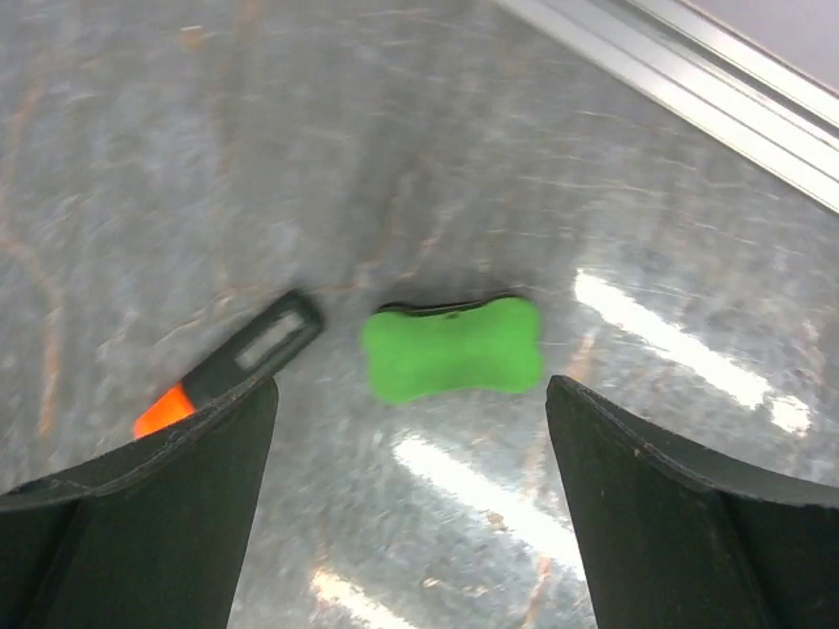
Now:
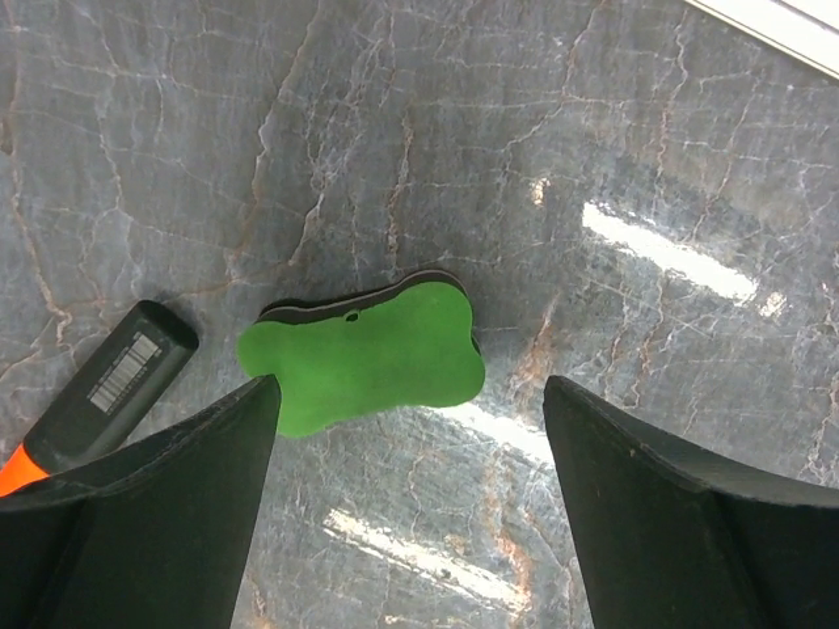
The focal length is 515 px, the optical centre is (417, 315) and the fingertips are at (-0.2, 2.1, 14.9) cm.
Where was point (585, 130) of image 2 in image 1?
[631, 208]
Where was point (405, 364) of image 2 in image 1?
[483, 357]
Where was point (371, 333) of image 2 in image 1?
[462, 329]
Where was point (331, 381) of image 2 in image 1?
[425, 363]
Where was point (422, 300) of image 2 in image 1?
[504, 310]
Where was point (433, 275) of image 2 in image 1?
[512, 295]
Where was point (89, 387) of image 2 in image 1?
[239, 348]
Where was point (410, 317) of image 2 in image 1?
[493, 321]
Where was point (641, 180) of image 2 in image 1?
[667, 247]
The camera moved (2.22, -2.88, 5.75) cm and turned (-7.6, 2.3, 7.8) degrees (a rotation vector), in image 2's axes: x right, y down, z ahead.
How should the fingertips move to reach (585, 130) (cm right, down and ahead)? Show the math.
Same point in image 1: (631, 208)
Lens distortion: small
With the camera's turn undone = (631, 208) rotated by (7.6, -2.3, -7.8) degrees = (594, 109)
Parallax in y = 109 - 130 = -21 px
Pixels from centre = 109 - 315 = -206 px
Depth = (focal length * move down - pixels from centre * move ahead) / parallax = (515 * (-2.88) - (-206) * 5.75) / (-21) = (-1483.2 - (-1184.5)) / (-21) = -298.7 / (-21) = 14.2 cm
Right of the camera = (x - centre x) * depth / focal length = (585 - 417) * 14.2 / 515 = 4.6 cm
Down from the camera = (y - centre y) * depth / focal length = (130 - 315) * 14.2 / 515 = -5.1 cm
From the fingertips = (right, down, depth) - fingertips = (4.6, -5.1, 14.2) - (-0.2, 2.1, 14.9) = (4.8, -7.2, -0.7) cm
If I closed now, would that point be between the fingertips? no
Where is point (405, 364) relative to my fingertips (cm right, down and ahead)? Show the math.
Same point in image 1: (483, 357)
Lens distortion: small
With the camera's turn undone = (483, 357) rotated by (7.6, -2.3, -7.8) degrees = (462, 281)
Parallax in y = 281 - 364 = -83 px
Pixels from centre = 281 - 315 = -34 px
Depth = (focal length * move down - pixels from centre * move ahead) / parallax = (515 * (-2.88) - (-34) * 5.75) / (-83) = (-1483.2 - (-195.5)) / (-83) = -1287.7 / (-83) = 15.5 cm
Right of the camera = (x - centre x) * depth / focal length = (405 - 417) * 15.5 / 515 = -0.4 cm
Down from the camera = (y - centre y) * depth / focal length = (364 - 315) * 15.5 / 515 = 1.5 cm
From the fingertips = (right, down, depth) - fingertips = (-0.4, 1.5, 15.5) - (-0.2, 2.1, 14.9) = (-0.2, -0.6, 0.6) cm
If I closed now, would that point be between the fingertips? maybe
